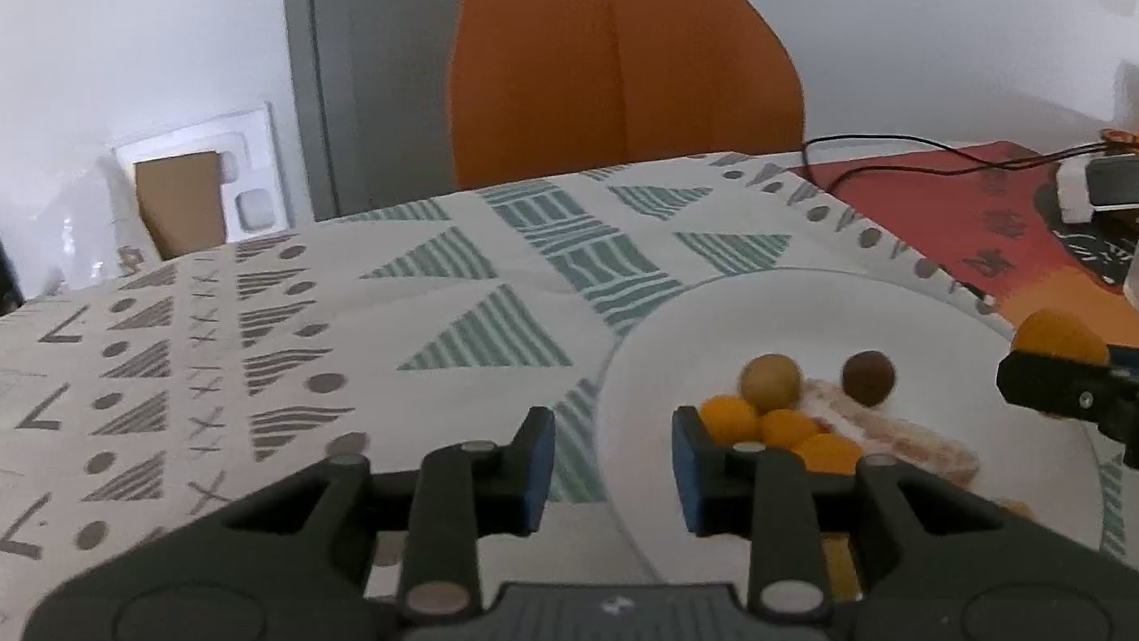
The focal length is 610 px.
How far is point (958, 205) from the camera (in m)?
0.475
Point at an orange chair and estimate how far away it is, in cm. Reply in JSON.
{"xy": [622, 67], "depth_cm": 71.2}
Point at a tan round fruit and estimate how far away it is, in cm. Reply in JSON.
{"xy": [771, 378], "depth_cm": 23.4}
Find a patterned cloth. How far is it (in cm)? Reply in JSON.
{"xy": [257, 354], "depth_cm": 26.0}
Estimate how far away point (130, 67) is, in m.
1.035
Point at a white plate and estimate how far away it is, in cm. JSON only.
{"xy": [866, 320], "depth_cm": 26.9}
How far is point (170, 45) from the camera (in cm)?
107.1
